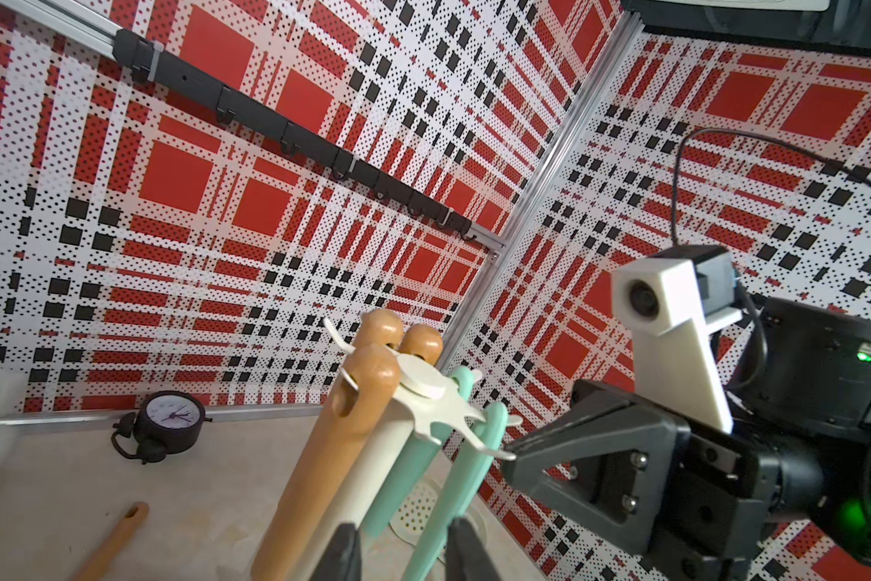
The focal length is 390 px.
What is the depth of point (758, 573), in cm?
59.6
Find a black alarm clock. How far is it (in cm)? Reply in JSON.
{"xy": [165, 425], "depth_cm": 55.7}
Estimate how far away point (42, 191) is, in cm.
42.3
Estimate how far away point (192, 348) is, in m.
0.641
